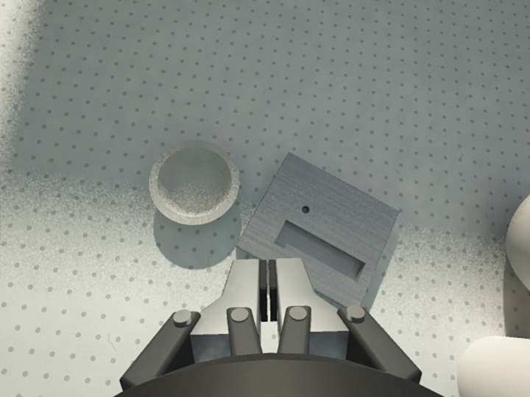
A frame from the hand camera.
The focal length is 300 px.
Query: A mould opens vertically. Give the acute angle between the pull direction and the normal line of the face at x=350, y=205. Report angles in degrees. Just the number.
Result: 0
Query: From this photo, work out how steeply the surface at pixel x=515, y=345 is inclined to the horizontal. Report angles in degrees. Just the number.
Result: 84
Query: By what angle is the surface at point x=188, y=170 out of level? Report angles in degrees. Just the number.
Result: 0
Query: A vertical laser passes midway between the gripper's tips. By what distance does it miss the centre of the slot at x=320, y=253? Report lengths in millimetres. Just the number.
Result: 38
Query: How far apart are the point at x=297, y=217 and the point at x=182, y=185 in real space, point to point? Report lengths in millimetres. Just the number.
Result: 71
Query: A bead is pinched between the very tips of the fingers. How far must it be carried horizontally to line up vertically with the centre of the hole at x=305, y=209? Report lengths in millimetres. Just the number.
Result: 47
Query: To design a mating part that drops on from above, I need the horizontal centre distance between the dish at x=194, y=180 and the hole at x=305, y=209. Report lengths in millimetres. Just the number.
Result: 66
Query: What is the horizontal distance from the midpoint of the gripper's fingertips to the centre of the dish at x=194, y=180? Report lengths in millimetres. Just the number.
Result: 64
